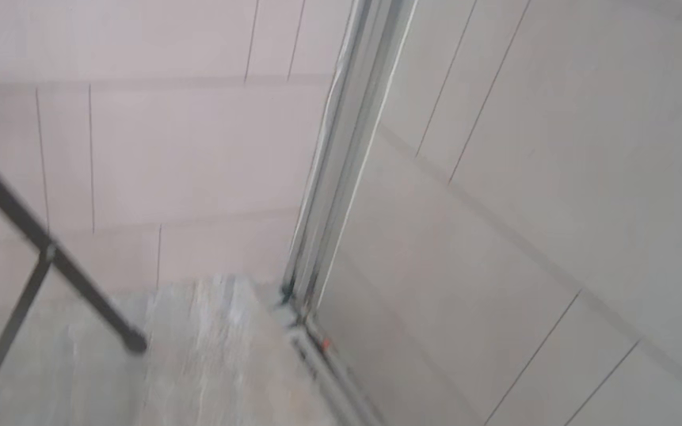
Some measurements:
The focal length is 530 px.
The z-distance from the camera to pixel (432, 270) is 38.9 cm.
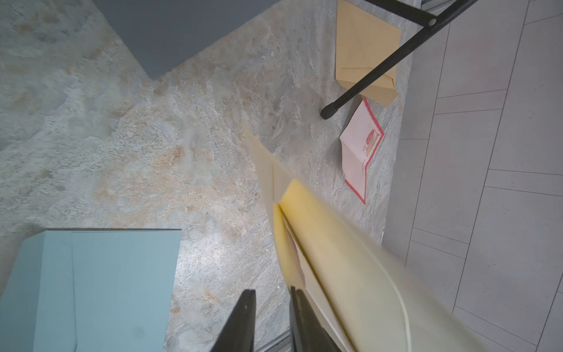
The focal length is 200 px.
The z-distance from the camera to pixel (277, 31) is 26.0 cm.
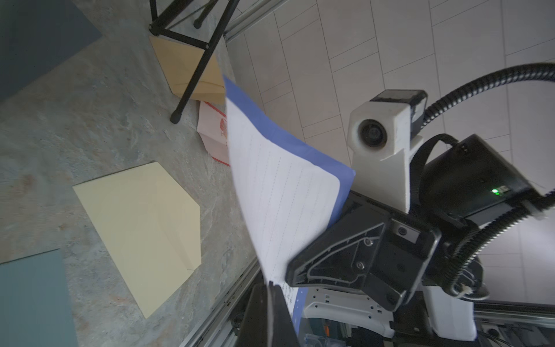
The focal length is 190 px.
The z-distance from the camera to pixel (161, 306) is 33.5 cm.
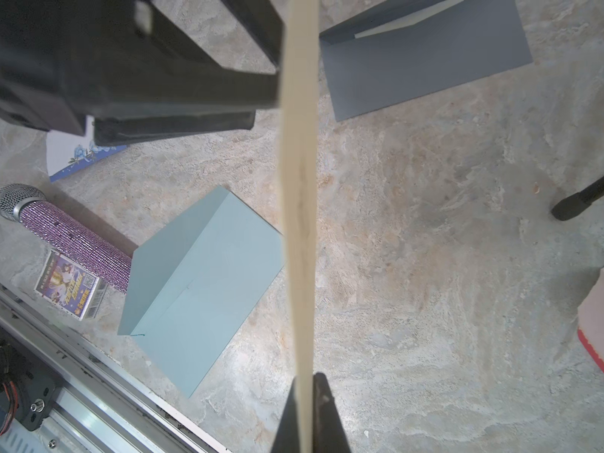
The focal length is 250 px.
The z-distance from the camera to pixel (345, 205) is 30.6 cm.
